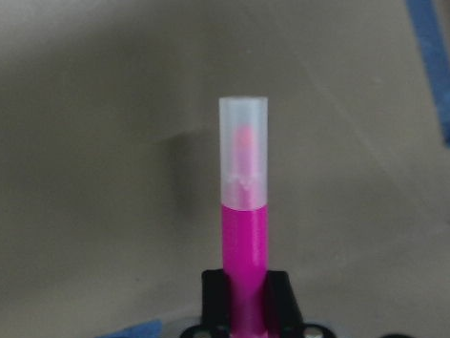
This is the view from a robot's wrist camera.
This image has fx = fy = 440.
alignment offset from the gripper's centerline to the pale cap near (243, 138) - 0.2 cm to the left and 5.9 cm up
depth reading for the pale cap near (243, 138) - 14.1 cm
